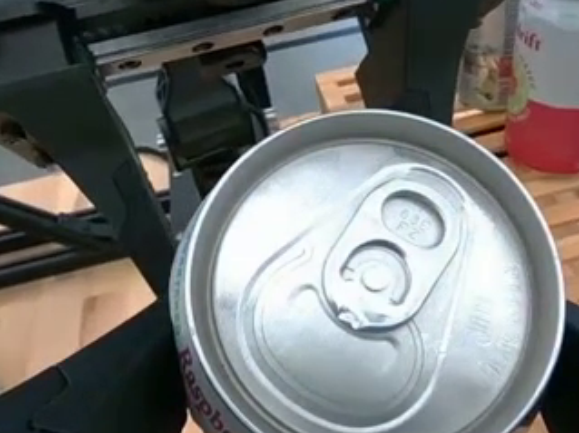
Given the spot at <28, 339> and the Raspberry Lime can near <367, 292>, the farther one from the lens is the spot at <28, 339>.
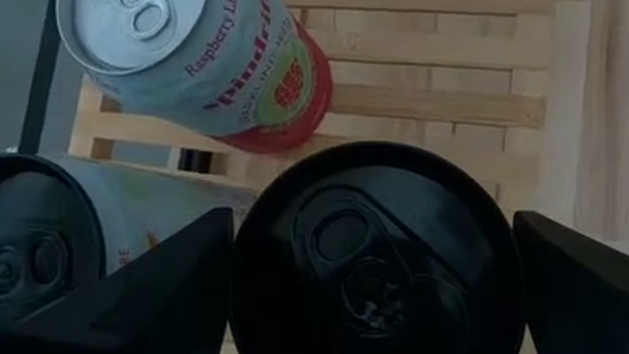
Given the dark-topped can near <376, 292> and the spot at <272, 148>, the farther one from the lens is the spot at <272, 148>.
